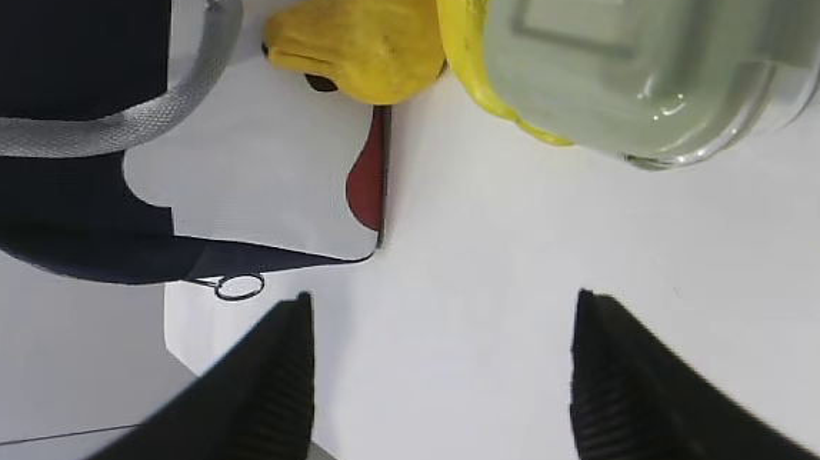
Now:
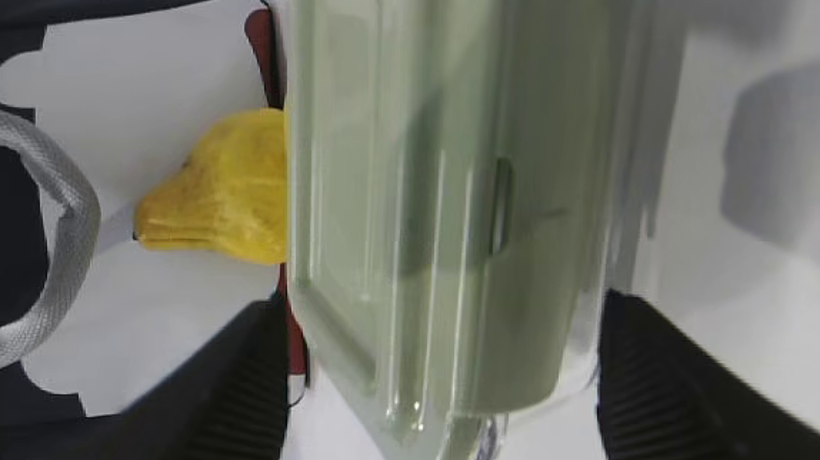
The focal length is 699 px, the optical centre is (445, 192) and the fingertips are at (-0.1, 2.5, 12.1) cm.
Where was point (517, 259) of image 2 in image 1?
out of view
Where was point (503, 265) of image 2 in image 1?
out of view
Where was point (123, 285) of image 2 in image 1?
[236, 104]
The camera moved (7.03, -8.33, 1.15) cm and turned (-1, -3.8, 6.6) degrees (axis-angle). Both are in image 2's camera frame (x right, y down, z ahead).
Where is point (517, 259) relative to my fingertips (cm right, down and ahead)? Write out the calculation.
Match in image 1: out of view, so can't triangulate
Depth ≈ 13.3 cm
Right of the camera = (x - centre x) * depth / focal length = (517 - 445) * 13.3 / 699 = 1.4 cm
Down from the camera = (y - centre y) * depth / focal length = (259 - 192) * 13.3 / 699 = 1.3 cm
Offset = (right, down, depth) - fingertips = (1.4, 1.3, 13.3) - (-0.1, 2.5, 12.1) = (1.5, -1.2, 1.2) cm
Is that point where the fingertips would close? no
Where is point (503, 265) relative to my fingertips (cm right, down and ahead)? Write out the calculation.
Match in image 1: out of view, so can't triangulate
Depth ≈ 13.2 cm
Right of the camera = (x - centre x) * depth / focal length = (503 - 445) * 13.2 / 699 = 1.1 cm
Down from the camera = (y - centre y) * depth / focal length = (265 - 192) * 13.2 / 699 = 1.4 cm
Offset = (right, down, depth) - fingertips = (1.1, 1.4, 13.2) - (-0.1, 2.5, 12.1) = (1.2, -1.1, 1.1) cm
Is that point where the fingertips would close? maybe
